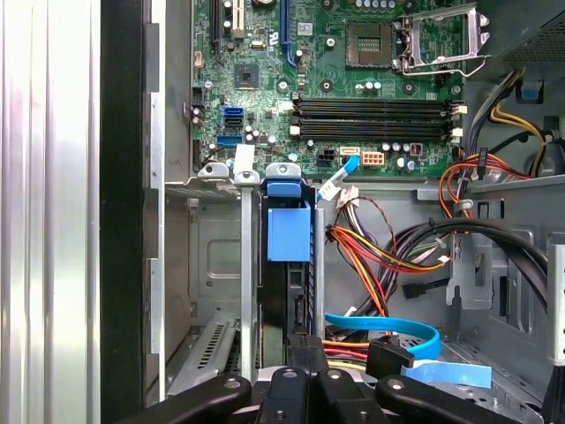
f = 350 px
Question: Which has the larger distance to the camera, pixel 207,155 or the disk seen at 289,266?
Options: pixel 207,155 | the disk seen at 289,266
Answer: pixel 207,155

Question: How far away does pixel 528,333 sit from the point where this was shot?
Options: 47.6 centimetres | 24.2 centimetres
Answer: 24.2 centimetres

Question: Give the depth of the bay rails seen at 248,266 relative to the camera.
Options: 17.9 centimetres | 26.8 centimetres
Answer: 17.9 centimetres

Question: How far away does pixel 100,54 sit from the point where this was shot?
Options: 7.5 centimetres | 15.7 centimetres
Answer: 15.7 centimetres

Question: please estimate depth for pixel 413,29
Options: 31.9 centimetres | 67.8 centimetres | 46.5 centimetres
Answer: 31.9 centimetres

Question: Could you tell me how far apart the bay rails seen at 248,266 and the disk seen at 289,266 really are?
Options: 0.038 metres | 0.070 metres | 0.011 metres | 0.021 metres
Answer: 0.021 metres

